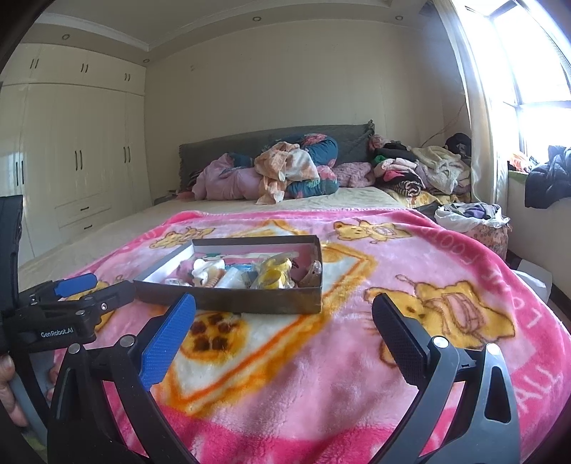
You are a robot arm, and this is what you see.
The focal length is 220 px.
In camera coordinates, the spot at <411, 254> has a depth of 0.40 metres.
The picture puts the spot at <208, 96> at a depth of 2.19 metres.
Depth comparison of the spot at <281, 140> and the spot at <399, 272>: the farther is the spot at <281, 140>.
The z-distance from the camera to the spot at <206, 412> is 0.14 metres.
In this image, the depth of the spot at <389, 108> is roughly 1.92 metres.
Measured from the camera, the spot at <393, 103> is 1.89 metres away.
